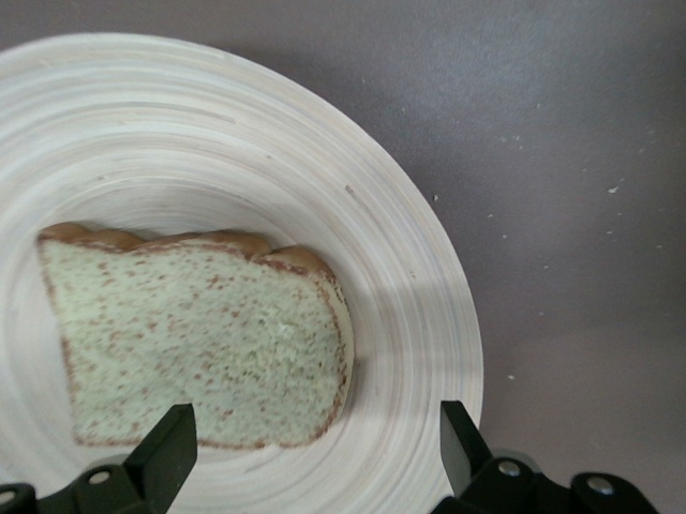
Prompt: lateral offset of the plate at 429,321 from the gripper fingers? I need it in centimetres.
Response: right: 4.7

Prompt: distance from fingertips to the bread at 203,343? I need it in centimetres.
Response: 6.8

Prompt: Teleop check: in the wrist view, should I jog up or down to line up with the plate at 429,321, and how far? I need it in centimetres.
Response: up: 3.0

